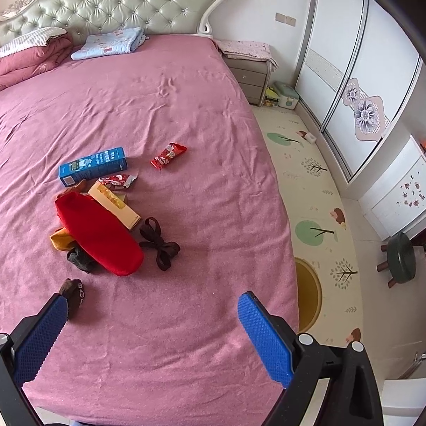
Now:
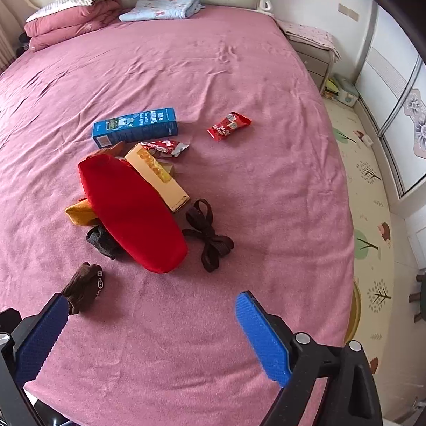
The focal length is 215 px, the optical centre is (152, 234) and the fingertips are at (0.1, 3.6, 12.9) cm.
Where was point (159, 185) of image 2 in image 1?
[116, 211]
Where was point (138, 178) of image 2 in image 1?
[100, 207]
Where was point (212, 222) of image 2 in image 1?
[161, 234]
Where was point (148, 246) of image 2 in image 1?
[114, 256]
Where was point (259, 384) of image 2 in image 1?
[226, 353]
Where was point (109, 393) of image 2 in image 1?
[103, 383]
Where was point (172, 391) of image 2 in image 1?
[155, 371]
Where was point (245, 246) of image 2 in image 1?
[190, 247]
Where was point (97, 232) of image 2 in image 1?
[74, 252]
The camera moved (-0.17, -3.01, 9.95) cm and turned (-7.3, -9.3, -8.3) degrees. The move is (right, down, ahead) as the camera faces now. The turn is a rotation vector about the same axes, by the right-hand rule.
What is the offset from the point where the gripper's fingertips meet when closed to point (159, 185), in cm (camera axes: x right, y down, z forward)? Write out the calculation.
Same point in image 1: (116, 211)
Lens distortion: small
Without the rotation = (116, 211) rotated by (7.3, 9.3, 8.3) degrees = (156, 181)
Disparity in y = 181 - 185 = -4 px, too small to triangulate
Depth ~ 32.7 cm
Right of the camera = (x - centre x) * depth / focal length = (159 - 152) * 32.7 / 215 = 1.1 cm
Down from the camera = (y - centre y) * depth / focal length = (185 - 234) * 32.7 / 215 = -7.5 cm
From the fingertips = (right, down, depth) - fingertips = (1.1, -7.5, 32.7) - (0.1, 3.6, 12.9) = (1.0, -11.1, 19.8) cm
Would closing now pinch that exact spot? no
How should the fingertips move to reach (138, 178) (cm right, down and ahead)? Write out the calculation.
Same point in image 1: (100, 207)
Lens distortion: small
Without the rotation = (100, 207) rotated by (7.3, 9.3, 8.3) degrees = (141, 175)
Disparity in x = 141 - 138 = 3 px, too small to triangulate
Depth ~ 32.4 cm
Right of the camera ~ -2.1 cm
Down from the camera ~ -8.7 cm
From the fingertips = (right, down, depth) - fingertips = (-2.1, -8.7, 32.4) - (0.1, 3.6, 12.9) = (-2.2, -12.3, 19.5) cm
Would closing now pinch that exact spot? no
